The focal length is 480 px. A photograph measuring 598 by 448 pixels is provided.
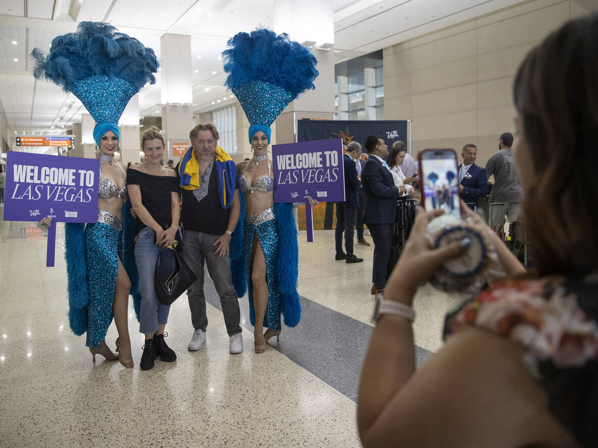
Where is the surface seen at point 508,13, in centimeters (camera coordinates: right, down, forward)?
(481, -483, 1105)

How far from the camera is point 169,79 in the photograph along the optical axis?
13.1 meters

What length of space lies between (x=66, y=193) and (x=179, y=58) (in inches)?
446

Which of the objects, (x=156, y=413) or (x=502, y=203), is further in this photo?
(x=502, y=203)

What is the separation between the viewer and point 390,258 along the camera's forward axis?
470 centimetres

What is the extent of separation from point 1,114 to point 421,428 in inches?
1241

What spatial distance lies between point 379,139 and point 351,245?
2200 millimetres

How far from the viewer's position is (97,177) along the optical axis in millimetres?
3050

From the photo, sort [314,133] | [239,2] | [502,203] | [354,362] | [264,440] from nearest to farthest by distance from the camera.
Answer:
[264,440], [354,362], [502,203], [314,133], [239,2]

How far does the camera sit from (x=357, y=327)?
12.2 feet

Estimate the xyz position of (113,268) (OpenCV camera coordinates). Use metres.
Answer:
(-1.17, 0.28, 3.02)

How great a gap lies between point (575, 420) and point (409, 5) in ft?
38.7

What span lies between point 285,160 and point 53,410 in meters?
2.09

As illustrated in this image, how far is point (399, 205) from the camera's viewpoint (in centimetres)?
477

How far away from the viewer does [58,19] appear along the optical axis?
1167 cm

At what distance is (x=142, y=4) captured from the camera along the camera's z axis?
35.9 feet

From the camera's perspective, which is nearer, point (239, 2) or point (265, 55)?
point (265, 55)

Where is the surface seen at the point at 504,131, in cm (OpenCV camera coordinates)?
(480, -216, 1126)

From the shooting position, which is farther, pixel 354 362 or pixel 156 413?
pixel 354 362

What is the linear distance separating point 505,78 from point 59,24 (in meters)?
10.9

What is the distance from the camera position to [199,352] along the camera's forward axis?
332cm

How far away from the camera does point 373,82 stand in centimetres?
1580

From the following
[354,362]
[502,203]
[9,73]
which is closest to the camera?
[354,362]
